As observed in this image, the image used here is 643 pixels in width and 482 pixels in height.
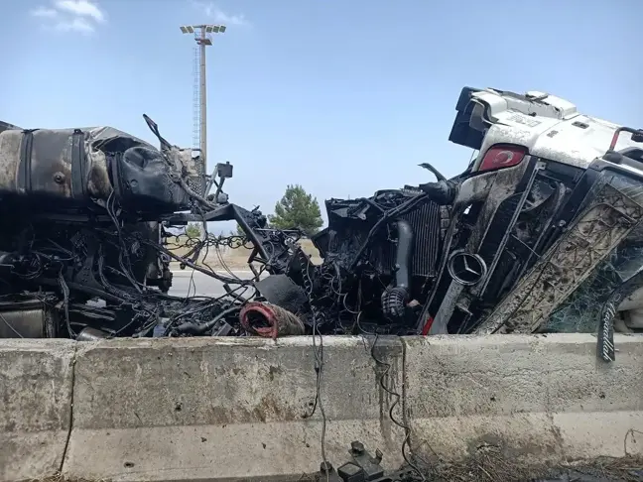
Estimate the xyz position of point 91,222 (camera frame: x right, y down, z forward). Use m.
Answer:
(-2.05, -0.16, 4.64)

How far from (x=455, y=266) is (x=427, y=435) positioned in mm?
1598

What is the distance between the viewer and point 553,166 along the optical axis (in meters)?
3.56

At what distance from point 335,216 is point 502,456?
2927 millimetres

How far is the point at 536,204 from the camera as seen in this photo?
3.54 metres

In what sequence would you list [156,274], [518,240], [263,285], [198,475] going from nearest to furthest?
[198,475] → [518,240] → [263,285] → [156,274]

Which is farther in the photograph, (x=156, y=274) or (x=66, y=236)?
(x=156, y=274)

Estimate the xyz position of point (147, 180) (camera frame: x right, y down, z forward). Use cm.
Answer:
(-146, -50, 437)

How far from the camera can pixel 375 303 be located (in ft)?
16.2

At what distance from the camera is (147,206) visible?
4.59 m

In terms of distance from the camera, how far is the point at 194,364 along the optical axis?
262 cm

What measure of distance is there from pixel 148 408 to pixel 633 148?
145 inches

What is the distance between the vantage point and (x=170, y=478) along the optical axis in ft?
8.06

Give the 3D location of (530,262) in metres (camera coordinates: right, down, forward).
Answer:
(1.41, 0.14, 3.50)

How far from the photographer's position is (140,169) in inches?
171

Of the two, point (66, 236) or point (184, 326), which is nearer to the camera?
point (184, 326)

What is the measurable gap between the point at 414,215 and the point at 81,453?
3.12m

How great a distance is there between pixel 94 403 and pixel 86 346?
0.28 meters

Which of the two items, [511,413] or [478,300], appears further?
[478,300]

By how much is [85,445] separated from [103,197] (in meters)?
2.39

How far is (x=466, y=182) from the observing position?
395 cm

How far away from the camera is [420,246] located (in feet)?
14.6

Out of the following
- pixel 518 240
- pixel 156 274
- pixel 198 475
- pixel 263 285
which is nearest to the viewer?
pixel 198 475
